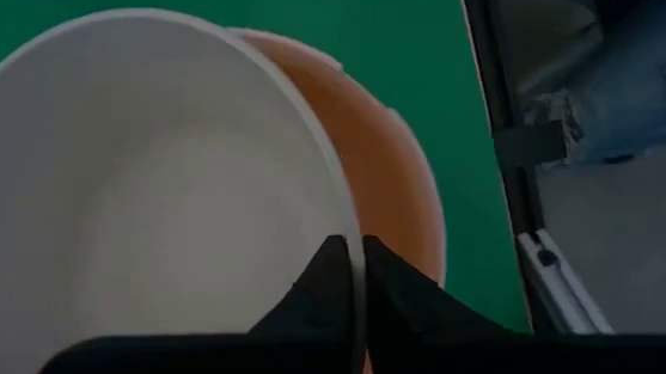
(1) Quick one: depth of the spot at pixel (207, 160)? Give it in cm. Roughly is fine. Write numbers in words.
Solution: Fifteen centimetres.
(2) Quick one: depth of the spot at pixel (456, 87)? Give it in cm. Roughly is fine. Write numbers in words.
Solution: Twenty-seven centimetres.
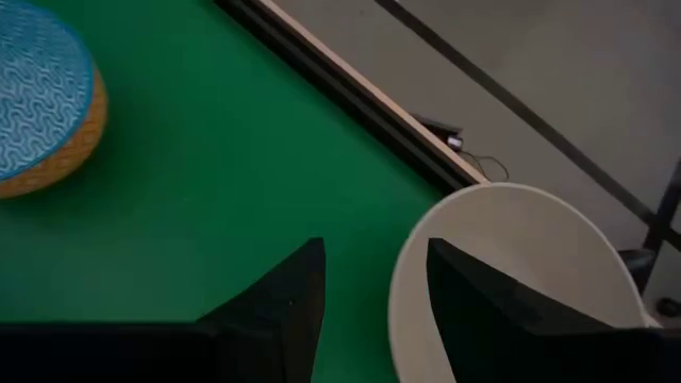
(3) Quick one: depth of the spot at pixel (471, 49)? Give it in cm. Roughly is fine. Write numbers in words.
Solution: One hundred forty-nine centimetres.
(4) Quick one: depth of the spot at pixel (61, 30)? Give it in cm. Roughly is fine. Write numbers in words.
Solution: Nineteen centimetres.
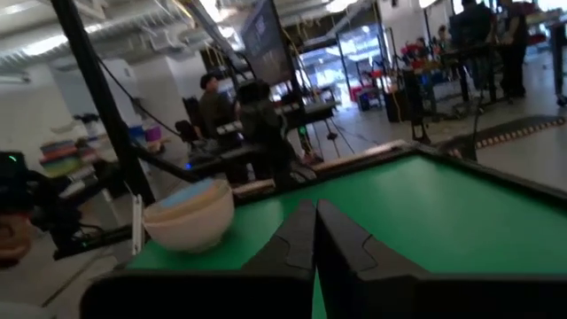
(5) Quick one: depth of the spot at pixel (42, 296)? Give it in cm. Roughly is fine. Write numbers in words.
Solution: Two hundred twenty centimetres.
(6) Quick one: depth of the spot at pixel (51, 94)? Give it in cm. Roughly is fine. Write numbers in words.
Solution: Three hundred sixty-eight centimetres.
